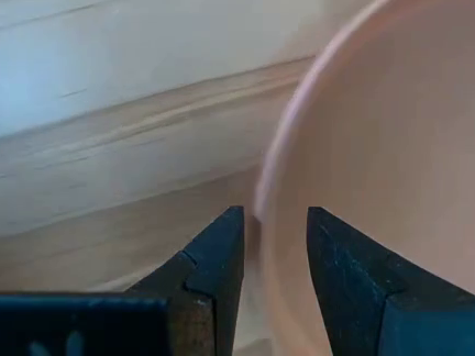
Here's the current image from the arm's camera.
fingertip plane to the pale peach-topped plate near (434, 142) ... 39 mm.
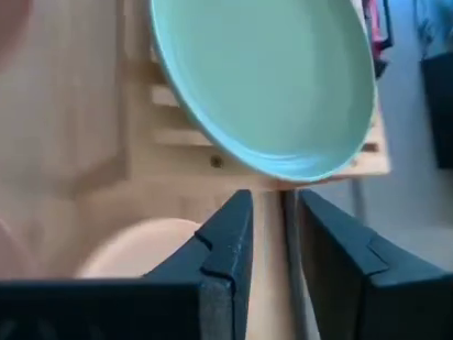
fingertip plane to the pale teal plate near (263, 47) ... 191 mm.
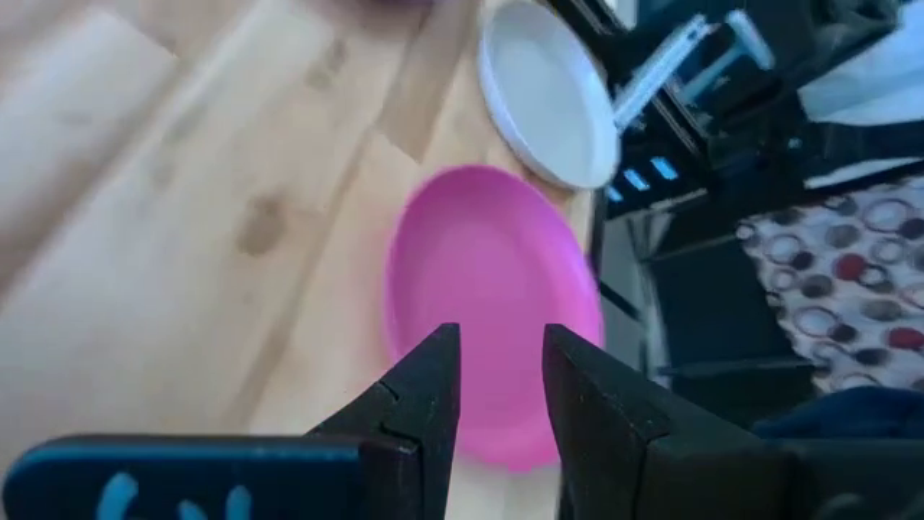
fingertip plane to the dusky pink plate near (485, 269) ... 216 mm.
